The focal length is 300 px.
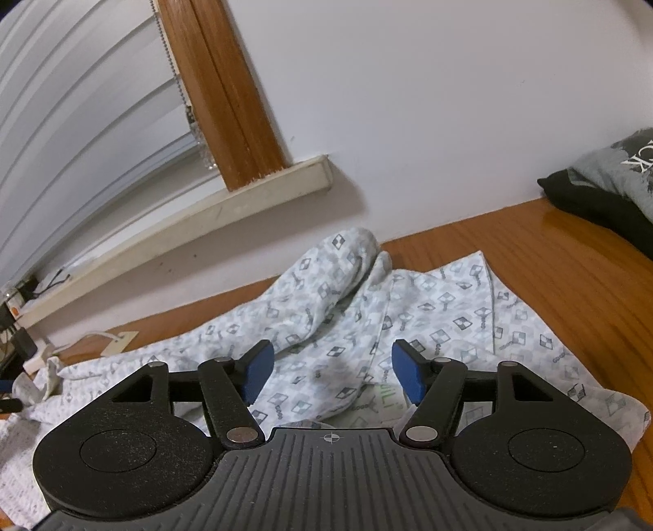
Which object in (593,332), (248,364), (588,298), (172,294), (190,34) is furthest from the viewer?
(172,294)

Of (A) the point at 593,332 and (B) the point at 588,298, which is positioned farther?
(B) the point at 588,298

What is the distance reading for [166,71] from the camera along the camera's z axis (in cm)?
30.7

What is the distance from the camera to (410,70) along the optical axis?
0.252 m

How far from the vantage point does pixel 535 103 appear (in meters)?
0.251

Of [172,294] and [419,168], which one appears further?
[172,294]

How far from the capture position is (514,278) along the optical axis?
0.684ft

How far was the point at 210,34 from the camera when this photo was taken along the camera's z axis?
224mm

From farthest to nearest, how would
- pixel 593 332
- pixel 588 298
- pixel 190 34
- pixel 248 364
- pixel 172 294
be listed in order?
pixel 172 294 → pixel 190 34 → pixel 588 298 → pixel 593 332 → pixel 248 364

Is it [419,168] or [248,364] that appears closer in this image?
[248,364]

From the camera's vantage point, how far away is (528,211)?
11.30 inches

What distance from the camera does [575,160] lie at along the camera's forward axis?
0.274 meters

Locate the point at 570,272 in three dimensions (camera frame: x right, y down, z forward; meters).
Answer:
(0.185, 0.000, 0.185)

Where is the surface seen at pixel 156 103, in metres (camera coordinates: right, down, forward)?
(-0.246, -0.234, 0.329)

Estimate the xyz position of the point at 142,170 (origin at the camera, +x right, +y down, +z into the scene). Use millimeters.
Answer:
(-278, -148, 370)

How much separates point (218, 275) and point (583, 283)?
1.266ft

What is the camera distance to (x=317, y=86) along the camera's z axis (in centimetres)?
26.4

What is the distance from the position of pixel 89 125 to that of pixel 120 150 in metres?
0.085

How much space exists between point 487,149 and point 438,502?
1.099 ft

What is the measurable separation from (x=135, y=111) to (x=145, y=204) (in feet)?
0.512

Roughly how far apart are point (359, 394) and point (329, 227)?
208mm

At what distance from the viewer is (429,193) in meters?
0.312

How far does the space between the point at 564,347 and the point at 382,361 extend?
0.112 m
